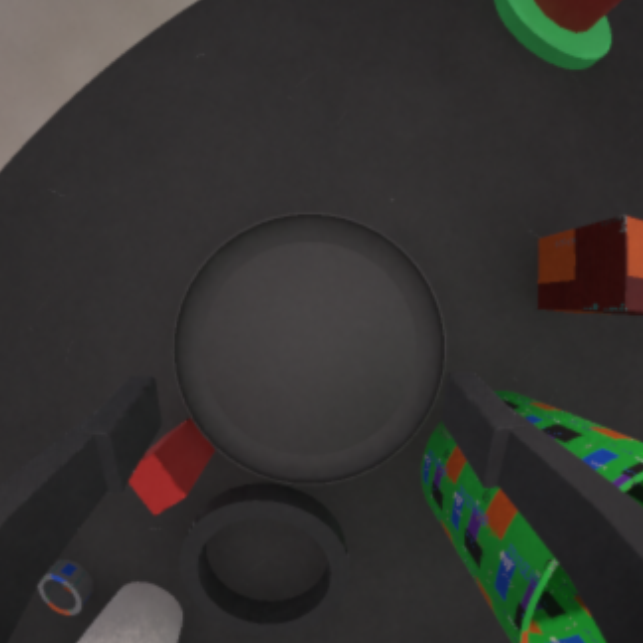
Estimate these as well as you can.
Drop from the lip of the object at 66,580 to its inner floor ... 20 mm
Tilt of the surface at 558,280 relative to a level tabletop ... 90 deg
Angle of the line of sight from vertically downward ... 3 deg
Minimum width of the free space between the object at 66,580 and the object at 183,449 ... 120 mm
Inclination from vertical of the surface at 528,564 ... 0 deg
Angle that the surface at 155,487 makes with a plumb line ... 90 deg
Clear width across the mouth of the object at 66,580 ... 27 mm
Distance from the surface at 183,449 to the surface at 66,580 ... 143 mm
